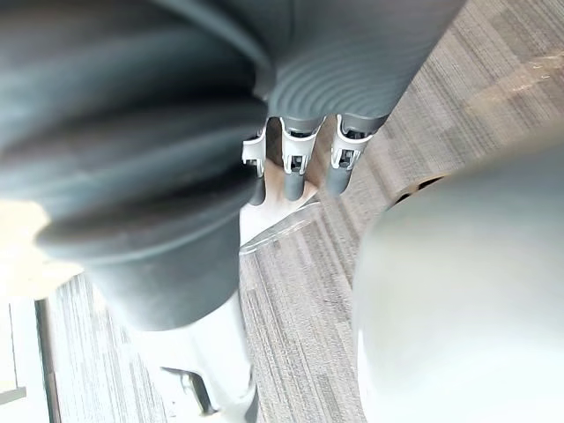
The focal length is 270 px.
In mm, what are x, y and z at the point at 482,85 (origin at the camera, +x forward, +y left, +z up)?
(438, -341, 227)

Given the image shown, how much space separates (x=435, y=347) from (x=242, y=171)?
0.098 meters

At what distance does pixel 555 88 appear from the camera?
389 millimetres

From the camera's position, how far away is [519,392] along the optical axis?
8.2 centimetres

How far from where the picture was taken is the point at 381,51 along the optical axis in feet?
0.209

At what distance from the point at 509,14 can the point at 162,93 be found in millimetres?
628

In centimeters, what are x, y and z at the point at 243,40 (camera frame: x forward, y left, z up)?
(4.6, 0.5, 3.2)

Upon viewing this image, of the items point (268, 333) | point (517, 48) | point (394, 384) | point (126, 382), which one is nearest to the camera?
point (394, 384)

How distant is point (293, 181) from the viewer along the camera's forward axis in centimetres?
18.3

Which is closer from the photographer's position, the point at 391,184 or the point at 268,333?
the point at 391,184

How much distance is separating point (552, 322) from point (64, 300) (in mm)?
1704

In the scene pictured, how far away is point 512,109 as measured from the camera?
417 mm

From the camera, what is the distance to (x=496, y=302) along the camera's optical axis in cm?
8.8

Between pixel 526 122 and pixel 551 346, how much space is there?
19.32 inches

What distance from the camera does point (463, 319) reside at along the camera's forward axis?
9.5cm

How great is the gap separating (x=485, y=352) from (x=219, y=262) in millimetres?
93

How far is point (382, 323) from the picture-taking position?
0.123 metres

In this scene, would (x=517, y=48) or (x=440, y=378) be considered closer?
(x=440, y=378)

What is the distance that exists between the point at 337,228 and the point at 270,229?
174 millimetres

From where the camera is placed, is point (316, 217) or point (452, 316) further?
point (316, 217)

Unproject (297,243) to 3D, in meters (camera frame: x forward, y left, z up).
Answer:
(0.617, -0.051, -0.049)

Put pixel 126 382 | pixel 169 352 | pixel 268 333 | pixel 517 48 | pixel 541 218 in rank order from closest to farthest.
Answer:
pixel 169 352 < pixel 541 218 < pixel 517 48 < pixel 268 333 < pixel 126 382

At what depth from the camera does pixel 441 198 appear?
11.6cm
